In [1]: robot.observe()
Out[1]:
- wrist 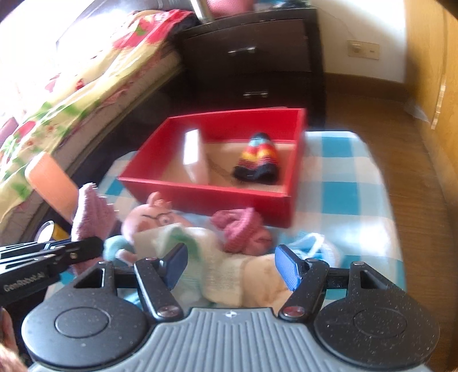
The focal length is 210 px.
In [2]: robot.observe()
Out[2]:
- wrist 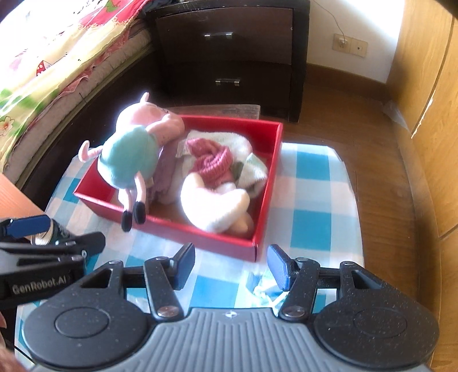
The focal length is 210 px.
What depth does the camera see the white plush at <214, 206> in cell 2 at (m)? roughly 0.193 m
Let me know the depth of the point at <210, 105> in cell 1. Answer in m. roughly 0.878 m
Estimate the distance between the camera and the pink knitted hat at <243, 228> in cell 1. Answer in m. roughly 0.229 m
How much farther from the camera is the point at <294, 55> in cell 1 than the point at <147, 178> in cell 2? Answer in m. 0.334 m
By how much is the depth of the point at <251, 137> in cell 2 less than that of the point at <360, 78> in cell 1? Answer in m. 0.494 m
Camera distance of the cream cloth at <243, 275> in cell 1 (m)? roughly 0.184 m
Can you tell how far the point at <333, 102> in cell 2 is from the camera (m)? roughly 0.839 m
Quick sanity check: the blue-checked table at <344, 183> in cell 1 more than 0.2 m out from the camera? yes
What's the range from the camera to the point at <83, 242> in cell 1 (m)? roughly 0.144 m
